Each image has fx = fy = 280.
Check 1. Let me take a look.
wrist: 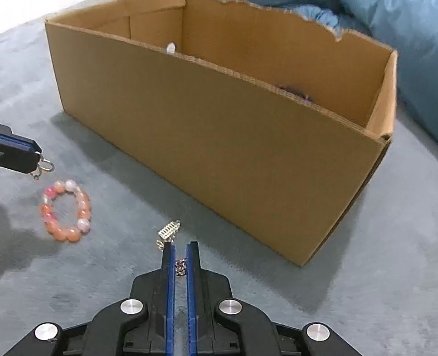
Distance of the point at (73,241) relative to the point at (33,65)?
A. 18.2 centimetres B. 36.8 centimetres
B
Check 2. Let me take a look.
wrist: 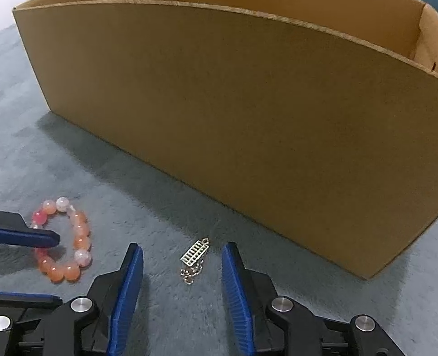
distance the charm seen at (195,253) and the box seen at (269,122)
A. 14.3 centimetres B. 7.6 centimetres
B
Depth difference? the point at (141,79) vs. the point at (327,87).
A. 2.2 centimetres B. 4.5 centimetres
B
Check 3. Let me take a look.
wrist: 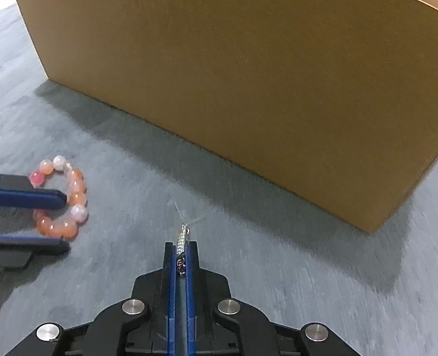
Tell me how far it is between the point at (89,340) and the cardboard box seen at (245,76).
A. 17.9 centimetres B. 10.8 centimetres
B
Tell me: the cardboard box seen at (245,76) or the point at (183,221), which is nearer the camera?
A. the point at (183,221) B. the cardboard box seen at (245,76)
B
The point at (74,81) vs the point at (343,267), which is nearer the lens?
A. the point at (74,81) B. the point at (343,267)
B
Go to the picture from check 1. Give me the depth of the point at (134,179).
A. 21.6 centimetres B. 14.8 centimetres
A
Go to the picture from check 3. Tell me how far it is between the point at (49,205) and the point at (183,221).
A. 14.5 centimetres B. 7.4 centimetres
B
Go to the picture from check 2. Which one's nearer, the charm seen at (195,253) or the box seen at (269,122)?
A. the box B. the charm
A
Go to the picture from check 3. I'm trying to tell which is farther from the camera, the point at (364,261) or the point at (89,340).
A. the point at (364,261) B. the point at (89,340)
A
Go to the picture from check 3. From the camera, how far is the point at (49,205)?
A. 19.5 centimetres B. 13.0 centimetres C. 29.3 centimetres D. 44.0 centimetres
B
